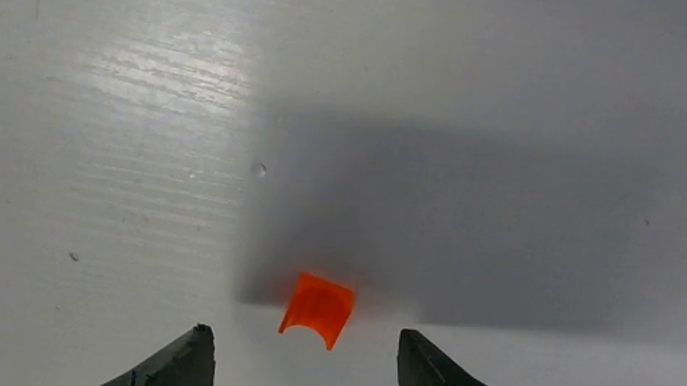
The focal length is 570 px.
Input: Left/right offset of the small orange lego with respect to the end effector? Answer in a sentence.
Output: The lateral offset of the small orange lego from the gripper fingertips is 0.4 centimetres right.
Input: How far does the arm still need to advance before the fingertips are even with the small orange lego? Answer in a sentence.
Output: Depth-wise, along the approach, the small orange lego lies in front of the fingers by 1.2 centimetres.
